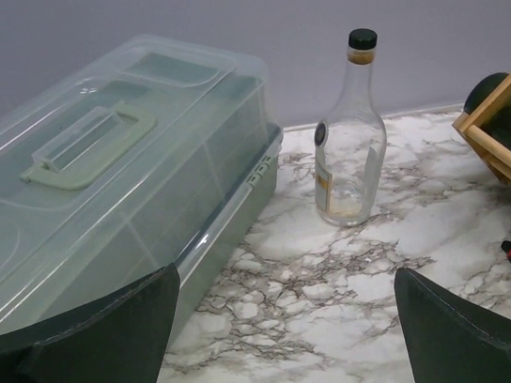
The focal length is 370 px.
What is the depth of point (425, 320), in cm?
11.5
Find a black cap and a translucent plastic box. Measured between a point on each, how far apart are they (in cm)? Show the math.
Black cap: at (363, 38), depth ≈ 36.1 cm
Translucent plastic box: at (137, 168), depth ≈ 31.0 cm
Gap across the image ≈ 24.2 cm
Depth gap = 36.1 - 31.0 = 5.1 cm
Distance = √(gap across the image² + depth gap²) = √(24.2² + 5.1²) = 24.7 cm
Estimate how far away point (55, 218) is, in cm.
27.5
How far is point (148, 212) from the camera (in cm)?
31.5
